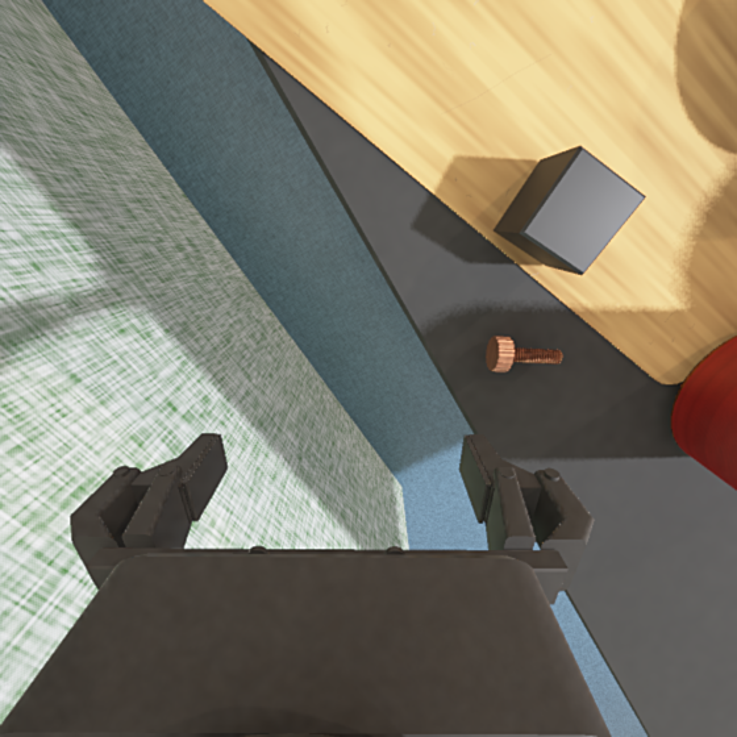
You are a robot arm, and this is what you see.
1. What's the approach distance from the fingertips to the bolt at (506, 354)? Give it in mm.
8mm more.
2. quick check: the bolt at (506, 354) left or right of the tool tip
right
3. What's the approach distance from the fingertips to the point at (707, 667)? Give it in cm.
2.0cm along the approach axis.
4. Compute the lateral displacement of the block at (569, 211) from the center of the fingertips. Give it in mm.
Should be 69mm right.
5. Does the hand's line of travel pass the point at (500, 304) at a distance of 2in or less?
No
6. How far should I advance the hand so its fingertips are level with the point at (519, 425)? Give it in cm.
I'd say 2.2cm.
